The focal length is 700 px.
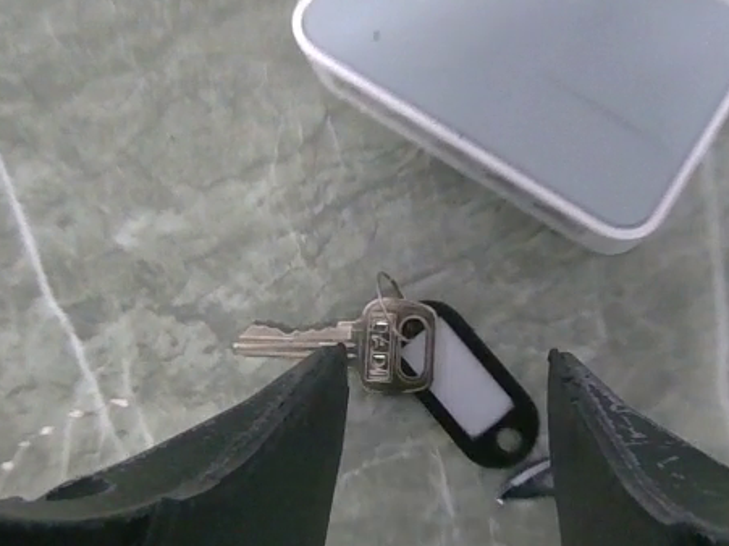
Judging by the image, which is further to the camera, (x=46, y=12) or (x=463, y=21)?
(x=46, y=12)

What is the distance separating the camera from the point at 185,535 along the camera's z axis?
0.069 meters

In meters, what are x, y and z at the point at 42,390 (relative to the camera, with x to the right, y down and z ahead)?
(-0.083, 0.031, 0.198)

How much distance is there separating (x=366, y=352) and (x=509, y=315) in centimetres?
3.9

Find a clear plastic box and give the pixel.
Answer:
(535, 47)

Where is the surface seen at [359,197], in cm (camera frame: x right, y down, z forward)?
(-0.1, -2.0, 19.0)

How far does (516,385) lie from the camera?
0.576ft

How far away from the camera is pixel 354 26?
0.174 m

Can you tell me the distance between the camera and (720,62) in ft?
0.516

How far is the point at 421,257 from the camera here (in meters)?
0.185

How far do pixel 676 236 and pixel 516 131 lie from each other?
5.3cm

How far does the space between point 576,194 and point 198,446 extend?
0.104 metres

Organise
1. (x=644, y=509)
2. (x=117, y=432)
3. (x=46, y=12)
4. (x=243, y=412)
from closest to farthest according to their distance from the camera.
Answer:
1. (x=644, y=509)
2. (x=243, y=412)
3. (x=117, y=432)
4. (x=46, y=12)

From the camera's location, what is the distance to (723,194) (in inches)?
6.82

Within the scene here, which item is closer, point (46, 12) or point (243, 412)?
point (243, 412)

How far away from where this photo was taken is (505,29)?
0.167 metres

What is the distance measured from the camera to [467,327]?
180 millimetres
